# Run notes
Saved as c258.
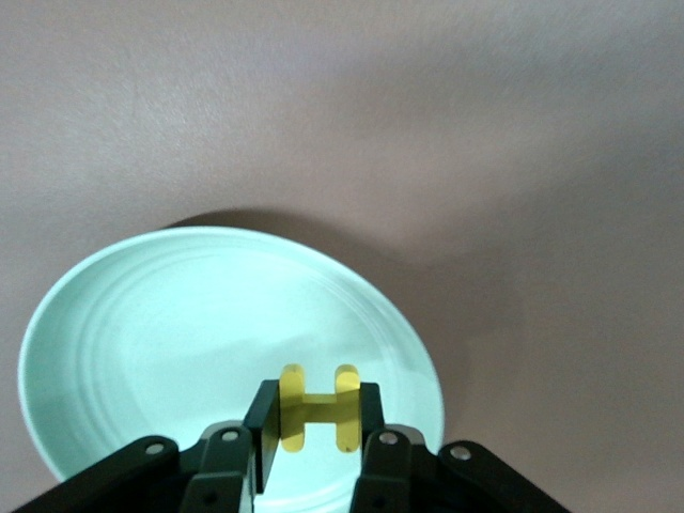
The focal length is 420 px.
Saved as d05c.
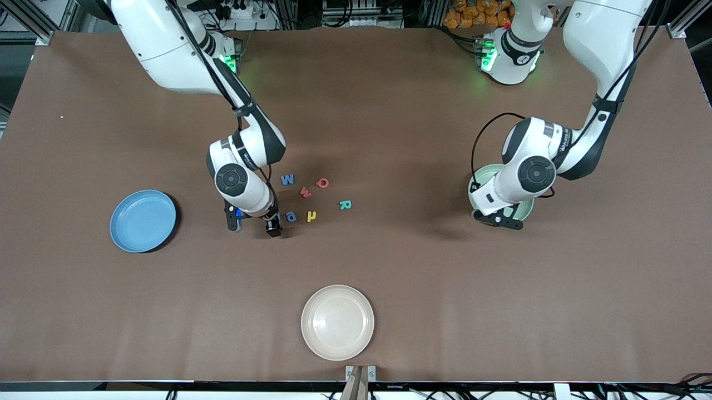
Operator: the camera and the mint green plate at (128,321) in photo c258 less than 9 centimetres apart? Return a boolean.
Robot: false
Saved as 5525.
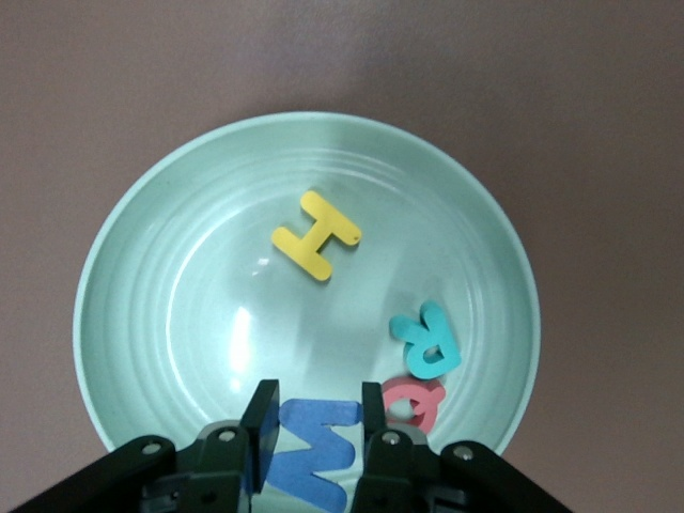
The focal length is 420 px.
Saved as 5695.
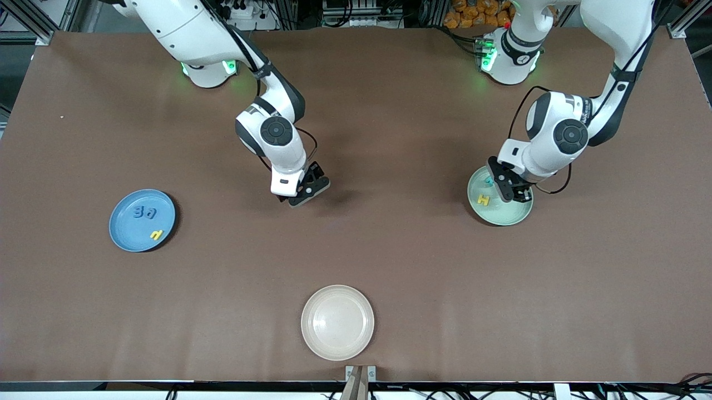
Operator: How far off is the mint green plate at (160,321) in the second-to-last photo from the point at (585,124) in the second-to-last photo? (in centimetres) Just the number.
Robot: 22.1
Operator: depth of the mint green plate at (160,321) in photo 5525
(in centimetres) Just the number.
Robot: 19.5
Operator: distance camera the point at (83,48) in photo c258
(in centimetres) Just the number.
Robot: 16.5
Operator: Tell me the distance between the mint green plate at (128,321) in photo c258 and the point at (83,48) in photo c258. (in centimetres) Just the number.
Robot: 12.1
